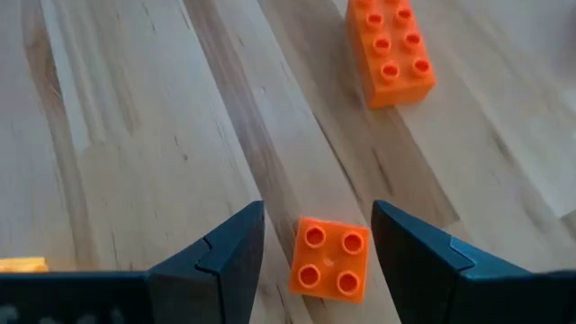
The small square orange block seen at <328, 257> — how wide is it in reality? 3.1 cm or so.
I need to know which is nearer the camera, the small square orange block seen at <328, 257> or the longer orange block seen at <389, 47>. That's the small square orange block.
